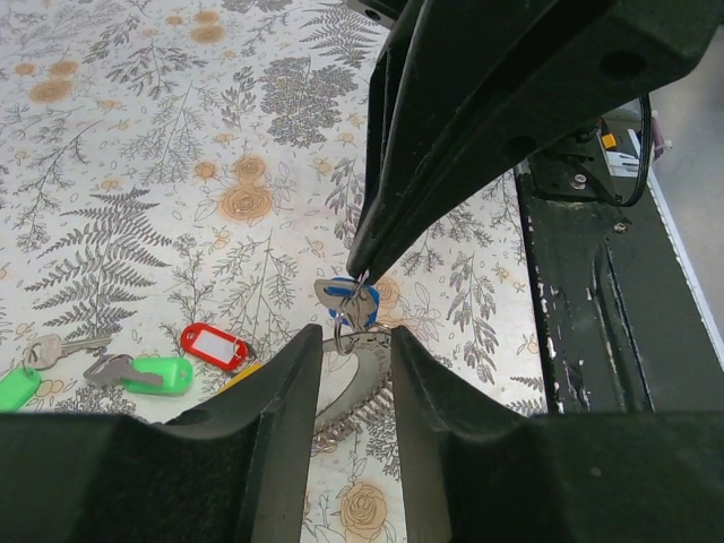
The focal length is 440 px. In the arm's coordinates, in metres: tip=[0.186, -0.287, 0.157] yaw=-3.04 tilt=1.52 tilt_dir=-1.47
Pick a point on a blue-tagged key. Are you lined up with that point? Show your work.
Blue-tagged key: pixel (360, 311)
Where the gripper would land if lowered vertically: (349, 450)
Offset right in the picture: about 0.003 m
Offset up in the picture: about 0.017 m
Picture right, in the arm's axes = (cos(yaw), sin(yaw)) = (cos(-3.04), sin(-3.04)) = (-0.995, -0.101)
Picture up, in the arm's axes = (-sin(yaw), cos(yaw)) = (0.101, -0.995)
Move = offset right * picture right + offset up * picture up = 0.003 * (-0.995, -0.101) + 0.017 * (0.101, -0.995) = (-0.001, -0.017) m
New position = tip + move = (0.186, -0.287) + (-0.001, -0.017) = (0.185, -0.304) m
Distance to move = sqrt((-0.001)^2 + (-0.017)^2) = 0.017 m
Lined up (within 0.02 m)? 0.017 < 0.02, so yes
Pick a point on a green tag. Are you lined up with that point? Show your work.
Green tag: pixel (20, 384)
Where the gripper would land if lowered vertically: (349, 450)
Offset right in the picture: about -0.207 m
Offset up in the picture: about 0.035 m
Picture right, in the arm's axes = (cos(yaw), sin(yaw)) = (cos(-3.04), sin(-3.04)) = (-0.995, -0.101)
Picture up, in the arm's axes = (-sin(yaw), cos(yaw)) = (0.101, -0.995)
Move = offset right * picture right + offset up * picture up = -0.207 * (-0.995, -0.101) + 0.035 * (0.101, -0.995) = (0.209, -0.014) m
New position = tip + move = (0.186, -0.287) + (0.209, -0.014) = (0.395, -0.301) m
Distance to move = sqrt(0.209^2 + (-0.014)^2) = 0.209 m
Lined up (within 0.02 m)? 0.209 >= 0.02, so no
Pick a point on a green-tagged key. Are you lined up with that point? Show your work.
Green-tagged key: pixel (174, 370)
Where the gripper would land if lowered vertically: (349, 450)
Offset right in the picture: about -0.110 m
Offset up in the picture: about 0.043 m
Picture right, in the arm's axes = (cos(yaw), sin(yaw)) = (cos(-3.04), sin(-3.04)) = (-0.995, -0.101)
Picture up, in the arm's axes = (-sin(yaw), cos(yaw)) = (0.101, -0.995)
Move = offset right * picture right + offset up * picture up = -0.110 * (-0.995, -0.101) + 0.043 * (0.101, -0.995) = (0.114, -0.032) m
New position = tip + move = (0.186, -0.287) + (0.114, -0.032) = (0.300, -0.319) m
Distance to move = sqrt(0.114^2 + (-0.032)^2) = 0.118 m
Lined up (within 0.02 m)? 0.118 >= 0.02, so no
